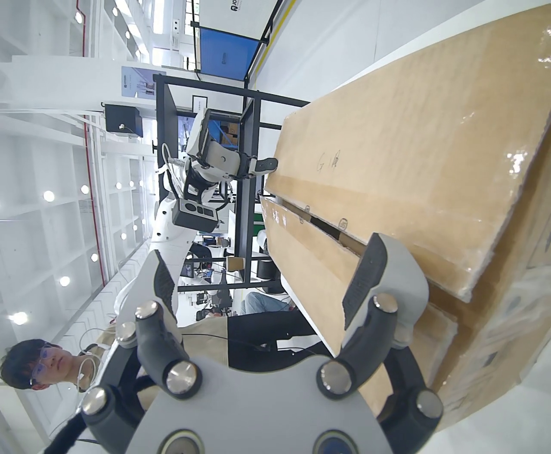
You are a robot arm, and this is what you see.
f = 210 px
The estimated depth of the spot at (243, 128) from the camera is 107.4 cm.
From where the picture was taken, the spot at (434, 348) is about 9.1 cm away.
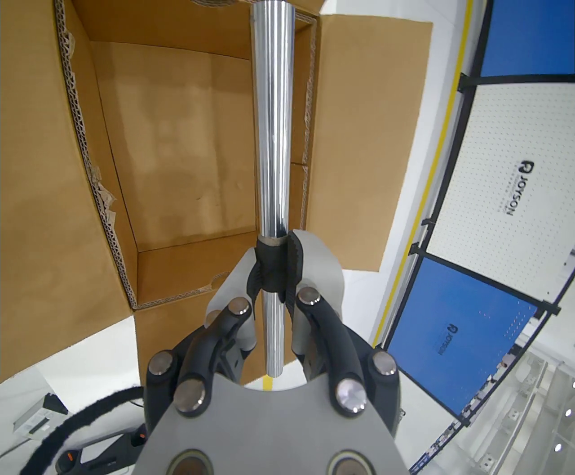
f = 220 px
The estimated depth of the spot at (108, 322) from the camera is 22.2 cm.
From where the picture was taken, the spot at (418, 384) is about 232.8 cm away.
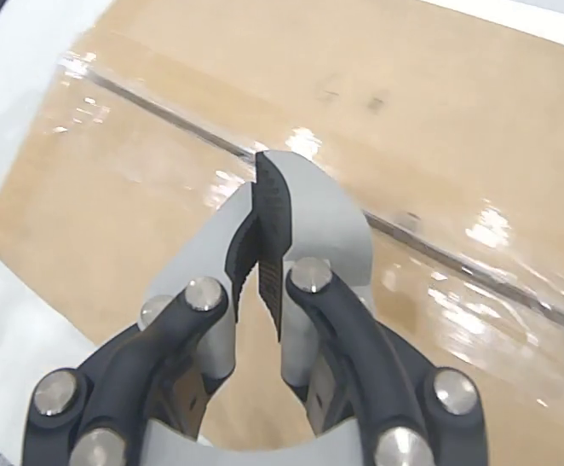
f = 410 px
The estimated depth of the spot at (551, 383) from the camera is 16.8 cm.
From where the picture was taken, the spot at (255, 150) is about 20.0 cm away.
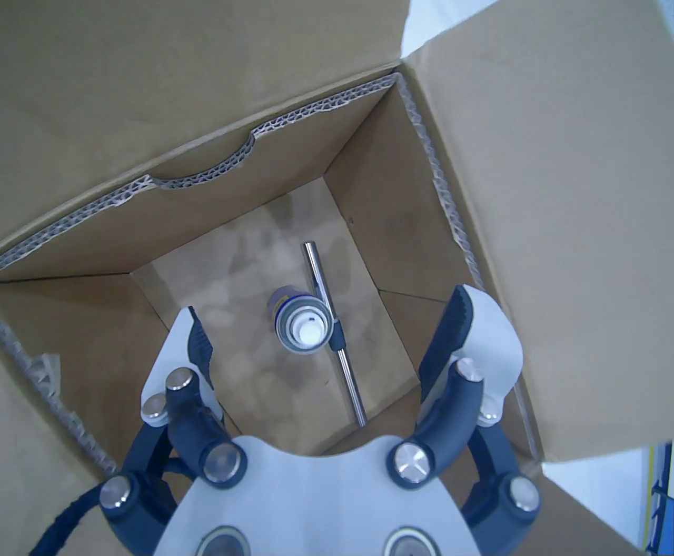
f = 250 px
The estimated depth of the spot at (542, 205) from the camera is 13.3 cm.
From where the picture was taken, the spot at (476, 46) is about 11.6 cm away.
